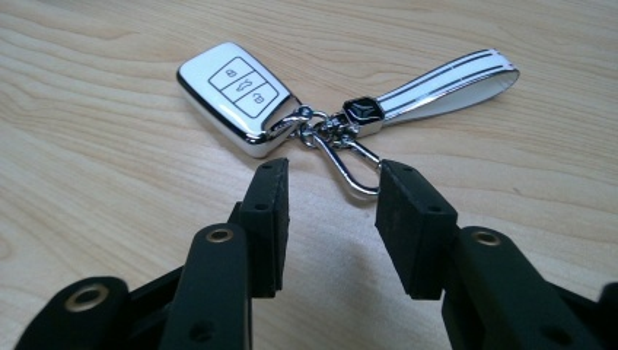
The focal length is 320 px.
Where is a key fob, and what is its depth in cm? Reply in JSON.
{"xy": [241, 98], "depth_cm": 14.5}
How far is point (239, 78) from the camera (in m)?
0.152
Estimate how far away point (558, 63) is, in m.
0.181
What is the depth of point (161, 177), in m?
0.142
